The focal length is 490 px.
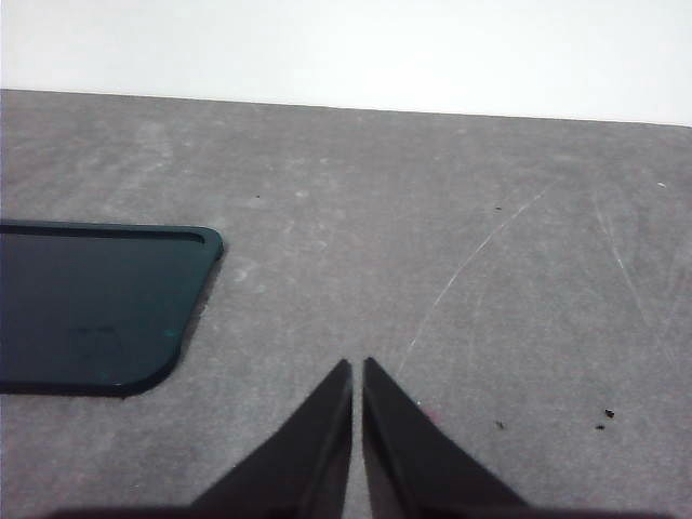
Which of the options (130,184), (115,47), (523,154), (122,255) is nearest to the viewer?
(122,255)

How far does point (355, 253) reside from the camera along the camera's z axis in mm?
381

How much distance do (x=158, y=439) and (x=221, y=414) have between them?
0.030 metres

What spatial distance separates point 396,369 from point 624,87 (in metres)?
0.598

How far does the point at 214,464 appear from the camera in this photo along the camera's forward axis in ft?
0.740

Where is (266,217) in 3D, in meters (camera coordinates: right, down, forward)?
(-0.076, -0.035, 0.419)

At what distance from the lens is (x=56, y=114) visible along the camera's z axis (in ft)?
1.974

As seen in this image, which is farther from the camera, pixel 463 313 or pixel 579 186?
pixel 579 186

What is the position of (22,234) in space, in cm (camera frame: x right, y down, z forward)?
(-25.1, -1.8, 37.0)

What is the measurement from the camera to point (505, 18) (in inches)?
24.56

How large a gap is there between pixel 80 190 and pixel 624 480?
1.507 feet

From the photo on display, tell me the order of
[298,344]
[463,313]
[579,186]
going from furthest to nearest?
[579,186], [463,313], [298,344]

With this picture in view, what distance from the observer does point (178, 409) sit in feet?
0.819

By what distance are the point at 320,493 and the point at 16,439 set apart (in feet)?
0.721

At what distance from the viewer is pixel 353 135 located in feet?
1.982

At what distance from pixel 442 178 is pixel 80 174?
0.355 meters

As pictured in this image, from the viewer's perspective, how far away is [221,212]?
423mm

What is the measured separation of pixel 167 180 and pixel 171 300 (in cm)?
19.5

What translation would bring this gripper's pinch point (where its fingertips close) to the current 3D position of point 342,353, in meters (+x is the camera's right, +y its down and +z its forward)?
(-0.008, 0.027, 0.166)

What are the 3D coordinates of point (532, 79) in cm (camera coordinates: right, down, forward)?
(24.1, -24.2, 66.4)

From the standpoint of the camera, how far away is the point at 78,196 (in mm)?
431

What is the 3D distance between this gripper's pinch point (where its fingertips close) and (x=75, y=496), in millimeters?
165

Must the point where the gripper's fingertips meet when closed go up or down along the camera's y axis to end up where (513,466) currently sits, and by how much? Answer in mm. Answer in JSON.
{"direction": "down", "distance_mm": 70}

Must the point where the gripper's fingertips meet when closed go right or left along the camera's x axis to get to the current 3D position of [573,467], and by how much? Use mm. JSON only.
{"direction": "right", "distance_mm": 104}

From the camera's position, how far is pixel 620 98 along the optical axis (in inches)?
26.70

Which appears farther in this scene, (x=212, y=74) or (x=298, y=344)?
(x=212, y=74)

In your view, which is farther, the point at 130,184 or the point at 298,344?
the point at 130,184
